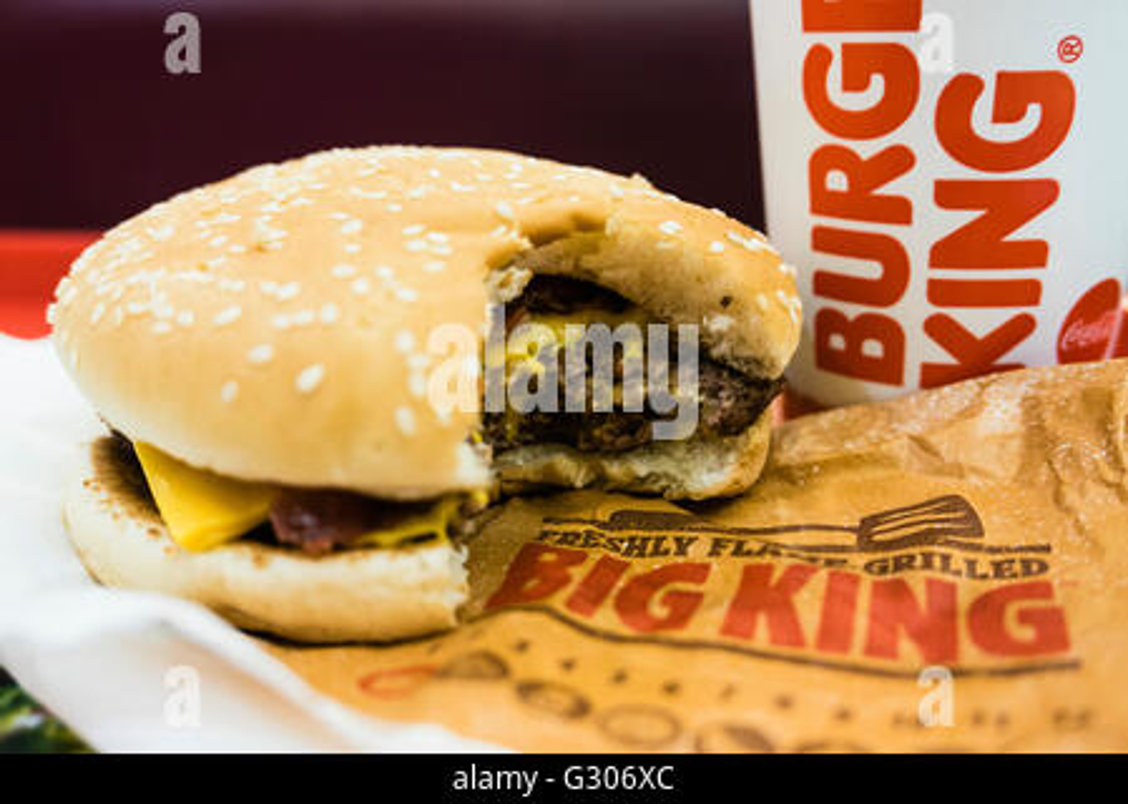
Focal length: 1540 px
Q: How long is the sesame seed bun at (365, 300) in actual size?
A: roughly 10.9 centimetres
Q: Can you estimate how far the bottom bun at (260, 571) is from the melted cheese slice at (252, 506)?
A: roughly 1.1 centimetres
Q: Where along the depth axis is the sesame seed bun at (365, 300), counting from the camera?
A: roughly 21.7 centimetres
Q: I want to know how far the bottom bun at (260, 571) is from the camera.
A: roughly 21.6 centimetres
